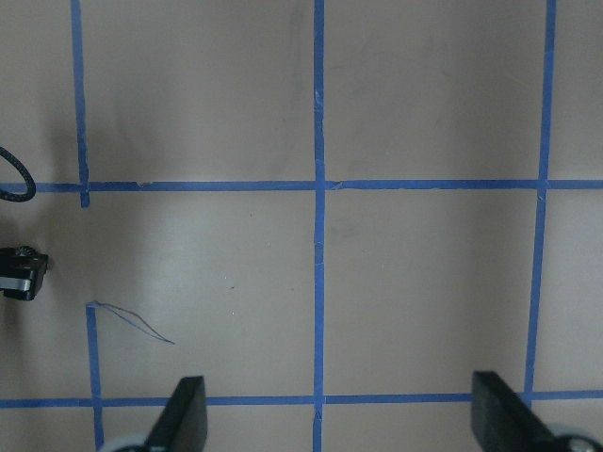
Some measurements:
> Range to the spot at pixel <233, 339>, in m? Number only.
0.484
> Between the spot at pixel <171, 24> and the spot at pixel <233, 339>, what's the distance, in m? Number only.
0.336
> Give the depth of the spot at pixel <412, 56> relative to the camera. I need it in m. Number only.
0.450
> Measure how far the spot at pixel <205, 172> and the spot at pixel <344, 178> are from each other. I need it in m. Number only.
0.146
> depth of the spot at pixel <394, 124>
I need it in m. Number only.
0.459
